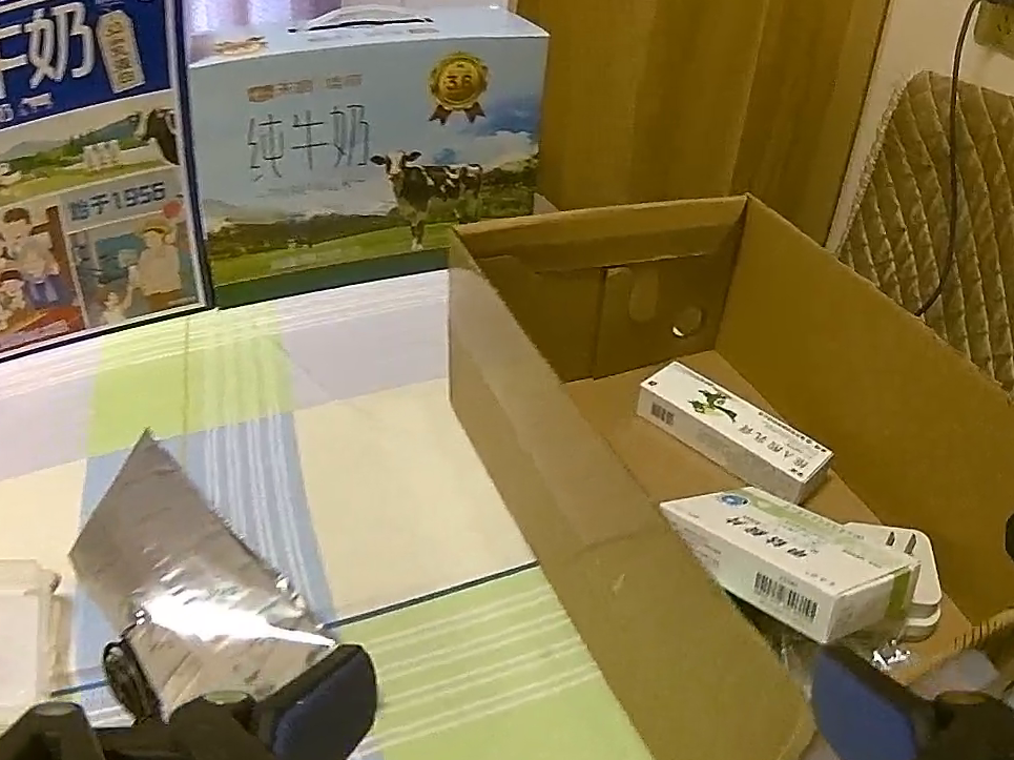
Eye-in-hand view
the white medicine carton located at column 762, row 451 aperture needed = 45 mm.
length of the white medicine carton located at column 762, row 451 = 129 mm.
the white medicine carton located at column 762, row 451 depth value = 473 mm.
